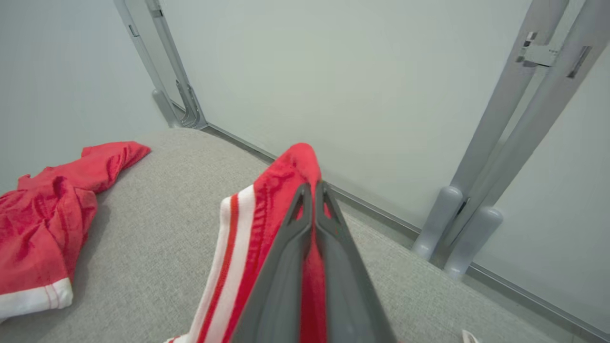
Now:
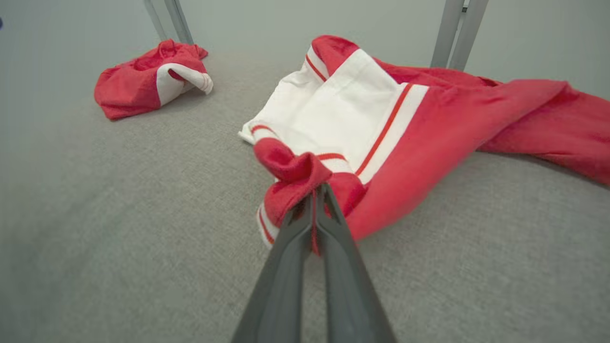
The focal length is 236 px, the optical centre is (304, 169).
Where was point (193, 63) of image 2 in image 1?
[34, 271]
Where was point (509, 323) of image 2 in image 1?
out of view
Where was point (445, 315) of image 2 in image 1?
out of view
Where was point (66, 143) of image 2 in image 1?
out of view
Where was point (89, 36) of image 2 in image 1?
[66, 84]
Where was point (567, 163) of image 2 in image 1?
out of view
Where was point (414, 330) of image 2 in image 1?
out of view
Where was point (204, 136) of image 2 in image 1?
out of view
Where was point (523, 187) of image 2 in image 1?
out of view
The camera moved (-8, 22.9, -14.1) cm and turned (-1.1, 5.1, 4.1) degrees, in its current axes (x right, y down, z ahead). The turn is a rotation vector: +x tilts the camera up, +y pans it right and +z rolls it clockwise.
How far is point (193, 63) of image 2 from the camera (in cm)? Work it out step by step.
In image 1: (34, 271)
Lens distortion: too large to triangulate
Depth by eye ~ 29.8 cm
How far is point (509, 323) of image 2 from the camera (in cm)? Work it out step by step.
In image 1: out of view, so can't triangulate
Depth by eye ~ 11.0 cm
